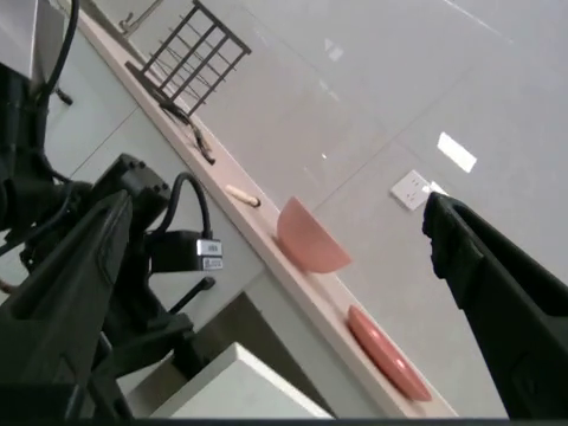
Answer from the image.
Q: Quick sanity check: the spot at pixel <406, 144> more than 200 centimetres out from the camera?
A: No
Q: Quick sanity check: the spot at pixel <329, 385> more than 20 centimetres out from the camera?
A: Yes
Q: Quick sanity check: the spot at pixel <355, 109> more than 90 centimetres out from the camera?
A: Yes
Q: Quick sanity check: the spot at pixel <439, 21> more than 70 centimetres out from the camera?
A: Yes
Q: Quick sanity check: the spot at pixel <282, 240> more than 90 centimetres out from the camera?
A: No
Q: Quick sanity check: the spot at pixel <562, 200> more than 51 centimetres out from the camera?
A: Yes
